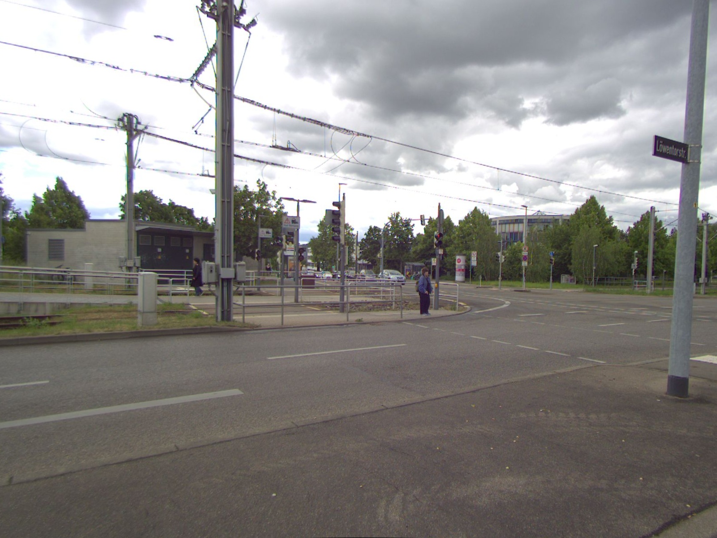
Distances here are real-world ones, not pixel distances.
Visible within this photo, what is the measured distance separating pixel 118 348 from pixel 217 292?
11.5 feet

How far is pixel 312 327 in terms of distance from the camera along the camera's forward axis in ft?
35.0

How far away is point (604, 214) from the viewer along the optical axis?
6535 cm

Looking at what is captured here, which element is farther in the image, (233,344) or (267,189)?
(267,189)

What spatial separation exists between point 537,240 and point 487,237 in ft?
24.7

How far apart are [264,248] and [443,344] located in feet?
84.5

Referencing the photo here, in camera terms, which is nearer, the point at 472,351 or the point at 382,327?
the point at 472,351

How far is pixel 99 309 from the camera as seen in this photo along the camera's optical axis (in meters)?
13.5

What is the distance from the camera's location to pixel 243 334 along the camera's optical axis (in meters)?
9.44

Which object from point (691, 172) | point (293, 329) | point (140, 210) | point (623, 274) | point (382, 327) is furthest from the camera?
point (623, 274)

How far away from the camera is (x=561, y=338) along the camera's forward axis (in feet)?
31.7

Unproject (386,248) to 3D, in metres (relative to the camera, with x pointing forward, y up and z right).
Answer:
(77.53, 3.52, 4.89)

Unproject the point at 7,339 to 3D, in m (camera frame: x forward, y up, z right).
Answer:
(8.11, -1.23, -6.37)

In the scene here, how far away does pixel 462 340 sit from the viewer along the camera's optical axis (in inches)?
359

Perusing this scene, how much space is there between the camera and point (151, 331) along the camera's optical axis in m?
9.39

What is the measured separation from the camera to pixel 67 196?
4228 centimetres

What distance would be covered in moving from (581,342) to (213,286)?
8659 mm

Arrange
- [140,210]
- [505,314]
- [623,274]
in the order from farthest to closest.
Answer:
[623,274] → [140,210] → [505,314]

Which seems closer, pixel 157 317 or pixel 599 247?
pixel 157 317

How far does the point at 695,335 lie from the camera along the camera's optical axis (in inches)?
414

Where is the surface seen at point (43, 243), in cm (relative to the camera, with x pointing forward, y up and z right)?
(2879, 157, -2035)

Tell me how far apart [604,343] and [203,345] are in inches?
313

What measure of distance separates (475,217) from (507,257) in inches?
460
